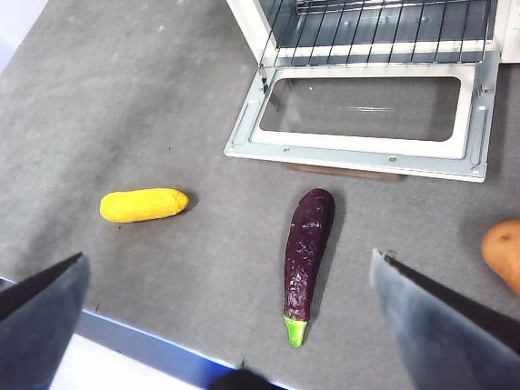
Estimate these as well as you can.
The estimated length of the untouched eggplant is 15.7 cm.
The width of the untouched eggplant is 3.5 cm.
The nearer to the camera, of the untouched eggplant and the table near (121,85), is the untouched eggplant.
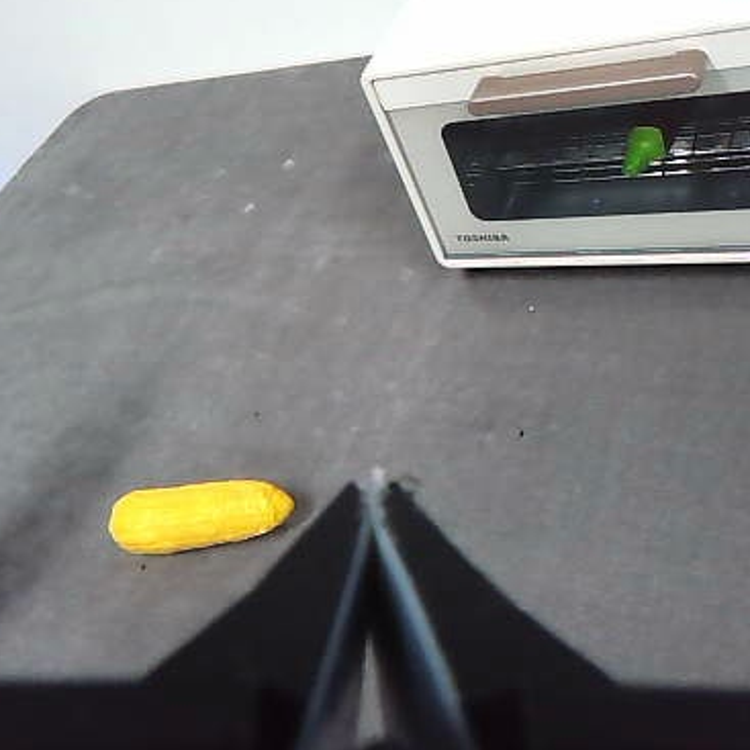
The estimated length of the corn cob is 13.1 cm.
The width of the corn cob is 4.3 cm.
